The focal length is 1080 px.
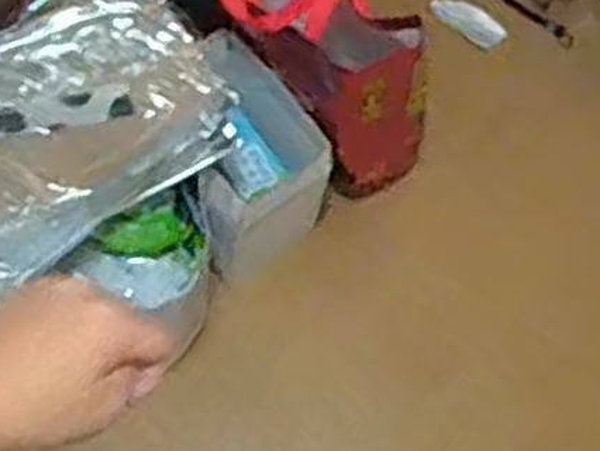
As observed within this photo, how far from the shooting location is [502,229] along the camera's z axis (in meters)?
1.839

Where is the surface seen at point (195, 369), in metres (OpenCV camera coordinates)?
(-0.167, 0.231, 1.707)

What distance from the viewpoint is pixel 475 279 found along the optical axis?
71.17 inches

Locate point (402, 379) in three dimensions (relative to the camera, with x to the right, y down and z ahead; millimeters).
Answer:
(164, 250, 1749)

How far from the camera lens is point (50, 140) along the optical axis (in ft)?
4.145

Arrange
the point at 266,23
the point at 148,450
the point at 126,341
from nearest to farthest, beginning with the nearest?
the point at 126,341, the point at 266,23, the point at 148,450

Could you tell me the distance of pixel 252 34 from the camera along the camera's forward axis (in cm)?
133.2

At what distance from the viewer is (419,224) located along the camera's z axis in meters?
1.840

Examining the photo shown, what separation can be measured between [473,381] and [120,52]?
0.808 m

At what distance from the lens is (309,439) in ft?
5.620

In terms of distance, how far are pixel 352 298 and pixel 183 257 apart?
1.507 ft

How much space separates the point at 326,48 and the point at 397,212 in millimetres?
568

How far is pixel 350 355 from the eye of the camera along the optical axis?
1.757m

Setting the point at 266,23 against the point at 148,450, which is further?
the point at 148,450

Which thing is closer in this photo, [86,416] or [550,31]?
[86,416]

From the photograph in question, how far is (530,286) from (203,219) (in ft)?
2.133

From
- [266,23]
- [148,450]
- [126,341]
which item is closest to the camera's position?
[126,341]

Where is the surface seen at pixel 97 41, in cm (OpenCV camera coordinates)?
(-24.4, -22.1, 130.2)

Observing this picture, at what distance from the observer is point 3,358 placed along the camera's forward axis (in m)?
0.463

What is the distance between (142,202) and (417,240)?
23.85 inches

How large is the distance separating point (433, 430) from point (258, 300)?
1.140ft

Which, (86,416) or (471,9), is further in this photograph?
(471,9)

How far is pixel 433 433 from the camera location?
1.720 meters
